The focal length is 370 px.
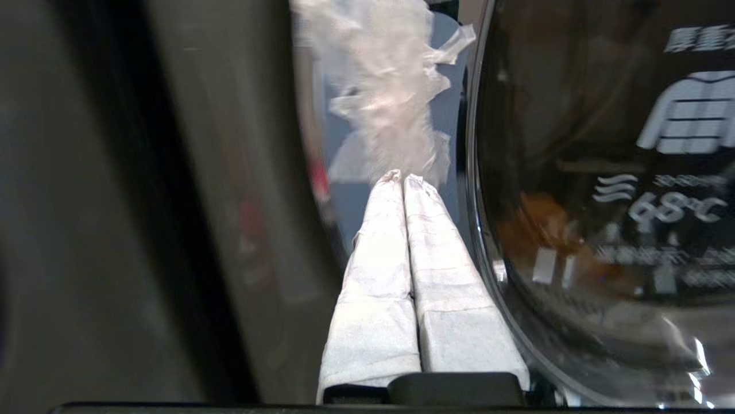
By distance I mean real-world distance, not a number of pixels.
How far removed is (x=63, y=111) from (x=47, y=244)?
0.078 metres

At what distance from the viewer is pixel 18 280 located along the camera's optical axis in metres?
0.220

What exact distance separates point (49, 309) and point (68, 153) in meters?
0.099

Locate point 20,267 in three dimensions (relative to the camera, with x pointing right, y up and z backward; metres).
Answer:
(-0.200, -0.033, -0.217)

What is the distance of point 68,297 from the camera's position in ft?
0.751

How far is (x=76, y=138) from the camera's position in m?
0.203

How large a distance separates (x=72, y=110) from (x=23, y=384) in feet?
0.595

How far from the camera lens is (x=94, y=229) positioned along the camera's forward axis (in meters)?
0.221

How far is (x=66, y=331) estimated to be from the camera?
235 millimetres

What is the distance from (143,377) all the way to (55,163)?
15.2cm

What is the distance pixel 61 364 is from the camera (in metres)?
0.240

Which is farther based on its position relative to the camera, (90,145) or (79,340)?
(79,340)

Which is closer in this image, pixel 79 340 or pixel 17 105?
pixel 17 105

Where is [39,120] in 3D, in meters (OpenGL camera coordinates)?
(-0.170, 0.046, -0.196)

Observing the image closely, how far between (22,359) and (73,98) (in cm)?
16.9

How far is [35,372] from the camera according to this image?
24.0cm

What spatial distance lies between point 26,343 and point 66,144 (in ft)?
0.432

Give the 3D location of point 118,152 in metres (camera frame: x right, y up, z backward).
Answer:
(-0.139, 0.032, -0.210)

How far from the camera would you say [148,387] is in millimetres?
260

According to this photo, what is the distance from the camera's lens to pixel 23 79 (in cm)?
19.3
